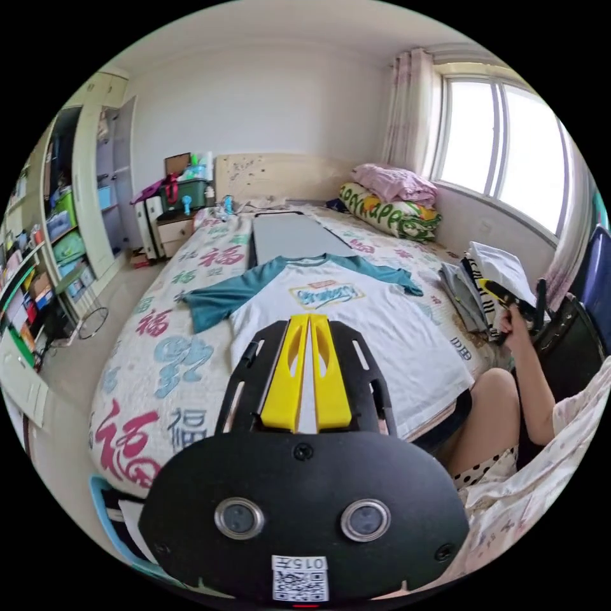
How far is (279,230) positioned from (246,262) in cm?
61.5

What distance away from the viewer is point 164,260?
232.0 centimetres

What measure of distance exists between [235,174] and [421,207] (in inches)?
110.47

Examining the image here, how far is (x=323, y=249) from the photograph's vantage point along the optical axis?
117.6 cm

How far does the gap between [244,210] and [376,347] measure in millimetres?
2483

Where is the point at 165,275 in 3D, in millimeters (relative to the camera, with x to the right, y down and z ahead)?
(-921, -235, 920)

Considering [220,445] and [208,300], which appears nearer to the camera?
[220,445]

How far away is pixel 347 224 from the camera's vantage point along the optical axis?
193.9cm

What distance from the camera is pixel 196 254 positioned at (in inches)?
44.83

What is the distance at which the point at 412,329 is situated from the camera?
2.200 ft

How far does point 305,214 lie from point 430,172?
2.129 metres

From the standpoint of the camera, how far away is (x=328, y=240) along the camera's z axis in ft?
4.400

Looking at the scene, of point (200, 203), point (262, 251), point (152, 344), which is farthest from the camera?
point (200, 203)

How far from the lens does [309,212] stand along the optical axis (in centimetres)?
222.3

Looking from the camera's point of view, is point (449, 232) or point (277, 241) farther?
point (449, 232)

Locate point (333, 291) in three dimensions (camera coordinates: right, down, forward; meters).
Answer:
(0.115, -0.096, 0.820)

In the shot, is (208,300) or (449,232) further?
(449,232)

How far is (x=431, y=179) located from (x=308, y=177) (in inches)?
79.70

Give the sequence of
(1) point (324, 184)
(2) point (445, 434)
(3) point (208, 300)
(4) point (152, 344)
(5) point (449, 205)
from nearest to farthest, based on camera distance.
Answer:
(2) point (445, 434), (4) point (152, 344), (3) point (208, 300), (5) point (449, 205), (1) point (324, 184)

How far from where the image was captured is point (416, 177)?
5.209ft

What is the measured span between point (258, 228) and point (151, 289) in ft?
3.476

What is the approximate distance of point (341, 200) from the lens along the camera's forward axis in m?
2.567

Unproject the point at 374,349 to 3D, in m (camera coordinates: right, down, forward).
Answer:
(0.228, 0.128, 0.586)
